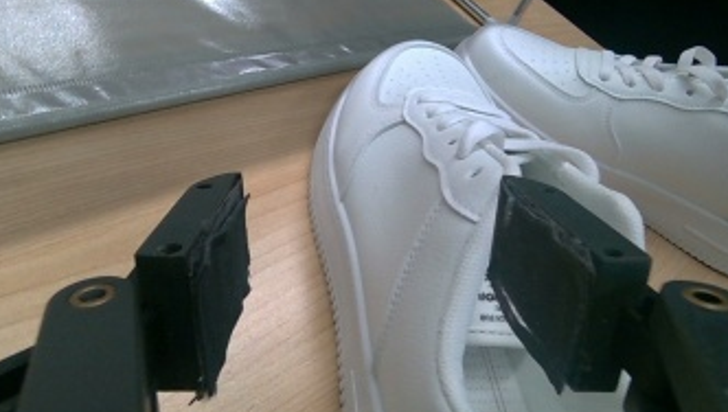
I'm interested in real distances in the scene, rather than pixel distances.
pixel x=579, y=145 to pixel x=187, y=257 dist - 12.0 inches
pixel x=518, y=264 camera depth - 4.0 inches
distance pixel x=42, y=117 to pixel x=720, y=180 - 15.3 inches
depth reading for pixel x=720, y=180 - 12.1 inches
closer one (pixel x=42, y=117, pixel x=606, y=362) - Pixel x=606, y=362
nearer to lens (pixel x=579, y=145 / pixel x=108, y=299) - Pixel x=108, y=299
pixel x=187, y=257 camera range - 3.0 inches
